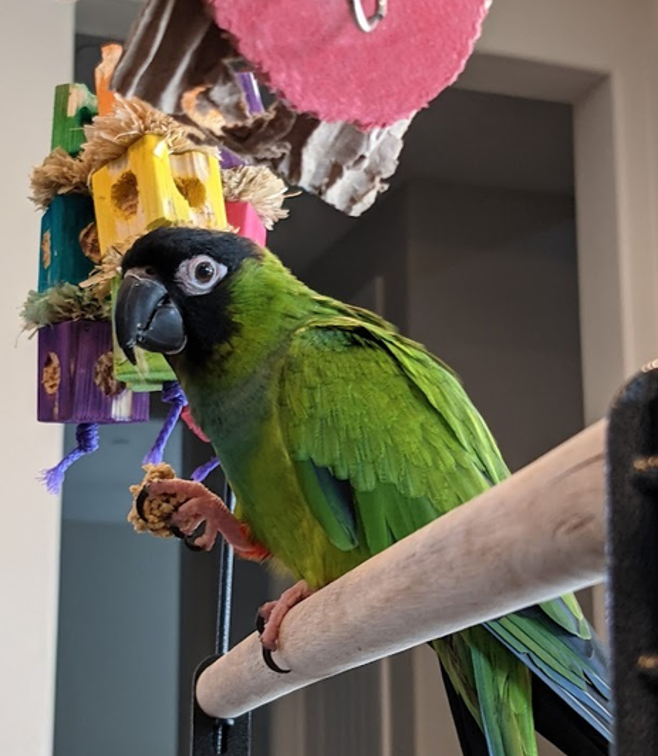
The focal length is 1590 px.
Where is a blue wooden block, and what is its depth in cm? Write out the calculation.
Location: (67, 242)
Edge pixels: (60, 282), (74, 195)
Size in the image = sqrt((74 - 60)**2 + (282 - 195)**2) = 88 px
Actual size ~ 3.1 cm
Depth = focal length * actual size / size in the image = 1590 * 3.1 / 88 = 56.0 cm
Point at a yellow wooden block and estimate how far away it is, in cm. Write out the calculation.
Location: (155, 192)
Edge pixels: (94, 203), (220, 179)
Size in the image = sqrt((220 - 94)**2 + (203 - 179)**2) = 128 px
Actual size ~ 4.4 cm
Depth = focal length * actual size / size in the image = 1590 * 4.4 / 128 = 54.7 cm
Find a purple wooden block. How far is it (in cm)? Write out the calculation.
Location: (83, 377)
Edge pixels: (44, 328), (118, 421)
Size in the image = sqrt((118 - 44)**2 + (421 - 328)**2) = 119 px
Actual size ~ 4.1 cm
Depth = focal length * actual size / size in the image = 1590 * 4.1 / 119 = 54.8 cm
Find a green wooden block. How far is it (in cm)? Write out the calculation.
Location: (144, 365)
Edge pixels: (112, 282), (154, 390)
Size in the image = sqrt((154 - 112)**2 + (390 - 282)**2) = 116 px
Actual size ~ 3.9 cm
Depth = focal length * actual size / size in the image = 1590 * 3.9 / 116 = 53.5 cm
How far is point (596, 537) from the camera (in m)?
0.30
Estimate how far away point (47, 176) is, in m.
0.56
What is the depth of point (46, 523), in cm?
72.2
